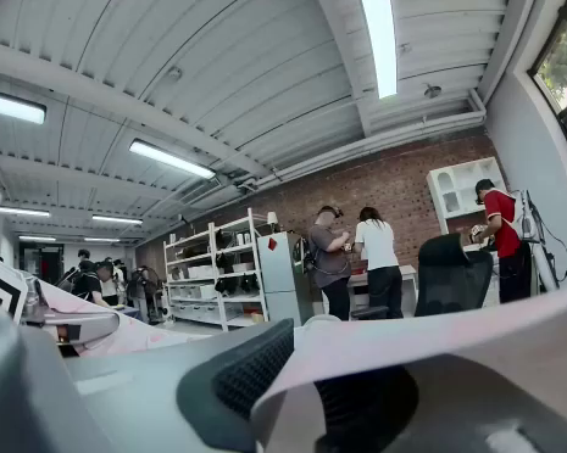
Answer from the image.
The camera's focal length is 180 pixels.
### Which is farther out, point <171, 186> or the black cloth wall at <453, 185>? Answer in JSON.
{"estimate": null}

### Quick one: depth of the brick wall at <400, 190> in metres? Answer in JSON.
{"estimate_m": 2.29}

